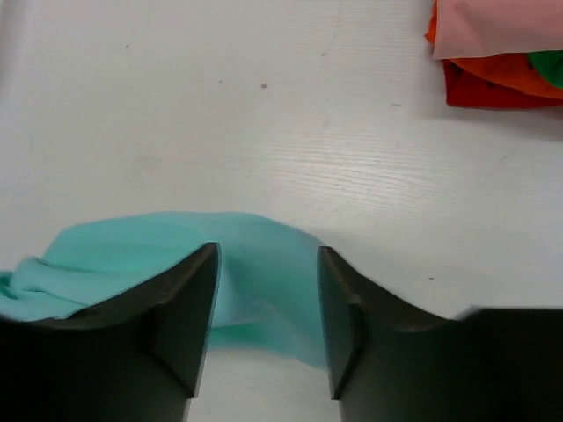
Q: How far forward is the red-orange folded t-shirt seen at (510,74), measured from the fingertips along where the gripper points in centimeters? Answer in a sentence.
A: The gripper's remaining advance to be level with the red-orange folded t-shirt seen at (510,74) is 17.7cm.
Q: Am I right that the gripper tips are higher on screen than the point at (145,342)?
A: Yes.
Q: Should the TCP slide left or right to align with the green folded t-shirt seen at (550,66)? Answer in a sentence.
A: Aligning the TCP with the green folded t-shirt seen at (550,66) requires a shift to the right.
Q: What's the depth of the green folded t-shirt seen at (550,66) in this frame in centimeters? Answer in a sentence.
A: The distance from the camera to the green folded t-shirt seen at (550,66) is 24.6cm.
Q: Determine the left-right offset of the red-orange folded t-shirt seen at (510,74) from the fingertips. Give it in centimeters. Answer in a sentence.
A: The lateral move that lines the hand up with the red-orange folded t-shirt seen at (510,74) is 18.6cm to the right.
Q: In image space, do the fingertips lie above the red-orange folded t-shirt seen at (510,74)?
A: No.
